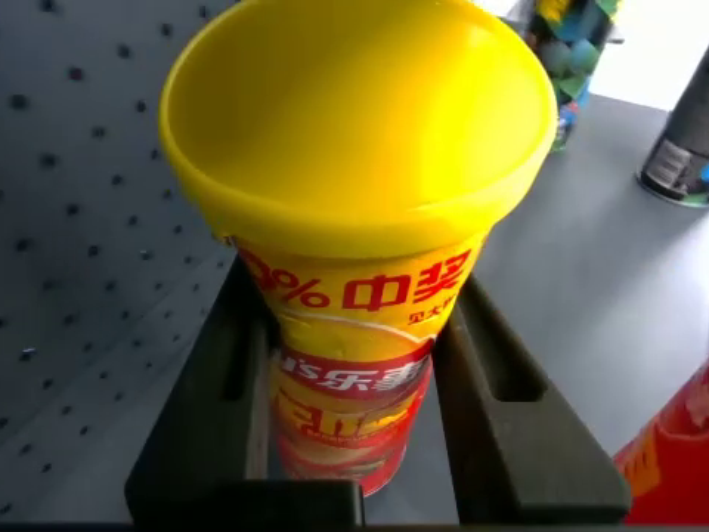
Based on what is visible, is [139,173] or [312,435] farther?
[139,173]

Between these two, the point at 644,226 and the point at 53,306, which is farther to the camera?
the point at 644,226

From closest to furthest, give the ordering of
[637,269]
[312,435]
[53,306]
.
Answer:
1. [312,435]
2. [53,306]
3. [637,269]

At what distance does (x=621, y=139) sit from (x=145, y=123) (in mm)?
462

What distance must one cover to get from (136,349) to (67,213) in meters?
0.096

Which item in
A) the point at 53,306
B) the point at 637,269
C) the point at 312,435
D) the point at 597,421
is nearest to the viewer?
the point at 312,435

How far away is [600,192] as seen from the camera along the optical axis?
442 millimetres

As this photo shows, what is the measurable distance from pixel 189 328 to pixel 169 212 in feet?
0.277

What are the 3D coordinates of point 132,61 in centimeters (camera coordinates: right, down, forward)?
(-10.7, -9.8, 22.1)

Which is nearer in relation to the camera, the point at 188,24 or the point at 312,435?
the point at 312,435

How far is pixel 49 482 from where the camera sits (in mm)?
247

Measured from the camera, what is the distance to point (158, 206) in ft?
0.850

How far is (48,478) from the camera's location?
0.246m

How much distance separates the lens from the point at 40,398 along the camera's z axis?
0.750ft

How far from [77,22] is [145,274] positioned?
0.424ft

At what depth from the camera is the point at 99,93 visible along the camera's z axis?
0.695 ft

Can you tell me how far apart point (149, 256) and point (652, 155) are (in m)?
0.417

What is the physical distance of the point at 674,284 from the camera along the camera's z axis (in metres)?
0.361

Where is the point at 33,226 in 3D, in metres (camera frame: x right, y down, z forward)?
(-0.143, -0.017, 0.201)

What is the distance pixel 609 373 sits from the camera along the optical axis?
30.6 centimetres

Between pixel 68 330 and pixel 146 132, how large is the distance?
0.109 metres

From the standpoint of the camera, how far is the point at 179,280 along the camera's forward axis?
0.949ft

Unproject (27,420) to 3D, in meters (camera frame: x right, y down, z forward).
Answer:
(-0.166, 0.078, 0.226)
